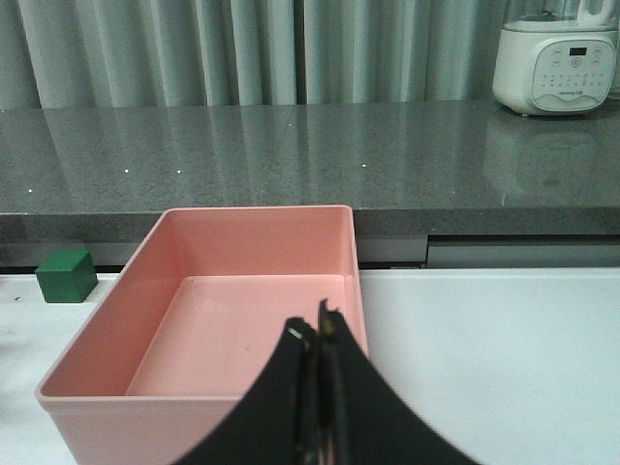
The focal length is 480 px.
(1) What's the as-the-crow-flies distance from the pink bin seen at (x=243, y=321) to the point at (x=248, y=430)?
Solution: Approx. 50.3 centimetres.
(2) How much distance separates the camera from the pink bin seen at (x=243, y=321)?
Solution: Approx. 56.1 centimetres.
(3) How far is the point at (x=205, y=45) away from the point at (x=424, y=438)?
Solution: Approx. 121.2 centimetres.
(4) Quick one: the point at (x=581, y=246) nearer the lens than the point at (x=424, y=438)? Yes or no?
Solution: No.
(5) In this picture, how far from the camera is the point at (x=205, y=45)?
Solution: Approx. 115.9 centimetres.
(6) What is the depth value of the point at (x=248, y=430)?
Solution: Approx. 7.0 centimetres.
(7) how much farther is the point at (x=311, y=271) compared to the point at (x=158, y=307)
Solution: Approx. 8.6 centimetres.
